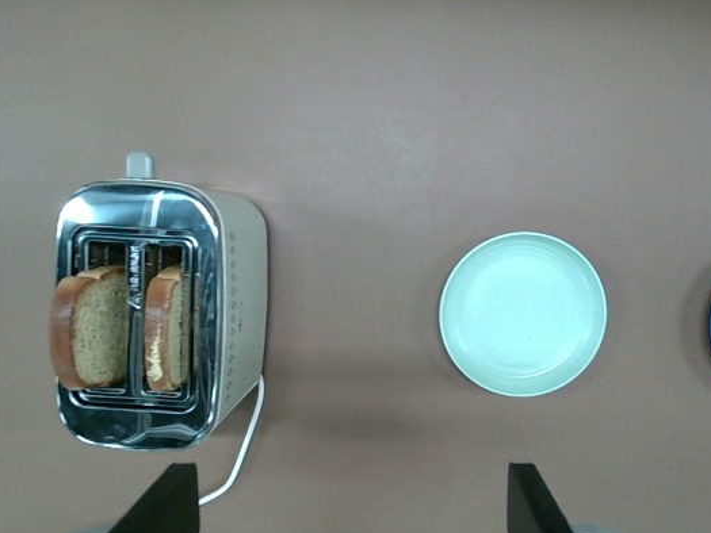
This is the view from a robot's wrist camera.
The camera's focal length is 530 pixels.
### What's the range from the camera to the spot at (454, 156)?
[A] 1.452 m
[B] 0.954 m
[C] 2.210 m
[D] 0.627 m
[D] 0.627 m

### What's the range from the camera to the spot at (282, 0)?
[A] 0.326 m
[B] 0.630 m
[B] 0.630 m

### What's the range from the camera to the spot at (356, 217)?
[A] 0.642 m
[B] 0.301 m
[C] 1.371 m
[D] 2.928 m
[A] 0.642 m

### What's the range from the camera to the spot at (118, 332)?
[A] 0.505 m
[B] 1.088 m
[A] 0.505 m

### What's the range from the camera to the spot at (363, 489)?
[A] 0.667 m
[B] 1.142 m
[A] 0.667 m

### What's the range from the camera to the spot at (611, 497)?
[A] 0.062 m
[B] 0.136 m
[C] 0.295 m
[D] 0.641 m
[D] 0.641 m

